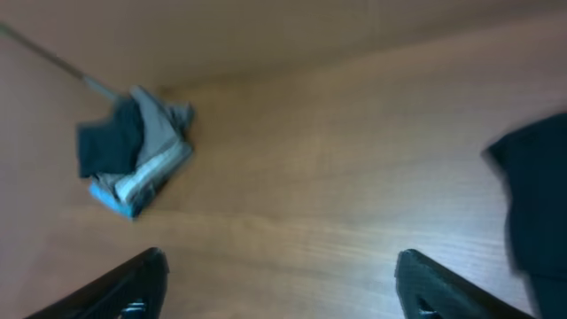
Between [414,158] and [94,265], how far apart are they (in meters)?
0.755

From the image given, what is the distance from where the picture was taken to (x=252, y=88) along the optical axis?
2.403 ft

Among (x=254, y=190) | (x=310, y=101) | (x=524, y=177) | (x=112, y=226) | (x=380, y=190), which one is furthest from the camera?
(x=112, y=226)

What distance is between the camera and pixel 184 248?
58.8cm

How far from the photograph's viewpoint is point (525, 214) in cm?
34.9

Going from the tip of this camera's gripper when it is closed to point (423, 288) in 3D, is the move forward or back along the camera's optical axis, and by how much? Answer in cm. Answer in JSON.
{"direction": "back", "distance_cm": 1.7}

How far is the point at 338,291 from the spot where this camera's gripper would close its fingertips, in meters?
0.371

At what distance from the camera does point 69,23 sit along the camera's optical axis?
67.9 cm

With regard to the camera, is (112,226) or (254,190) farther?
(112,226)

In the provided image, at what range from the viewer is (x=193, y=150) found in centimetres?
72.2

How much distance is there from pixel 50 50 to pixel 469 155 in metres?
1.045

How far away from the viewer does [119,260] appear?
0.663 metres

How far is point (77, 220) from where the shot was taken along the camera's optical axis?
82.1 cm

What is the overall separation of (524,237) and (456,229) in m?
0.070

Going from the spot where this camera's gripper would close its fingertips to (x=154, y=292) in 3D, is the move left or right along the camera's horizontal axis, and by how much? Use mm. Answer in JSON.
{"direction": "left", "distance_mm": 38}

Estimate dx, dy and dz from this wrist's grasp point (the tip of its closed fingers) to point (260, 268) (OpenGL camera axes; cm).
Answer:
(-3.6, -15.4, -39.9)

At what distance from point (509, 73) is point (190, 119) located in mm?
693

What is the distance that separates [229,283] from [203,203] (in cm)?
18.8

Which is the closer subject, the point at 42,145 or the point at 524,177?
the point at 524,177

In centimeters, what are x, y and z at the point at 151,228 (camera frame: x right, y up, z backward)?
(-29.8, -16.1, -66.0)

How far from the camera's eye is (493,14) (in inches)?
19.45

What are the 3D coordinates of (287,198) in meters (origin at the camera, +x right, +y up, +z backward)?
(0.012, -0.075, -0.532)

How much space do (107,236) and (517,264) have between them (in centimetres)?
81.9

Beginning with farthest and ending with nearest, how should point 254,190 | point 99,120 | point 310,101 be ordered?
point 99,120 > point 310,101 > point 254,190

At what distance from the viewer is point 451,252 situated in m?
0.377

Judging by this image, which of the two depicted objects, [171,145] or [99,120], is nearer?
[171,145]

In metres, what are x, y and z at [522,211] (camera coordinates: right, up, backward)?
(0.298, -0.066, -0.352)
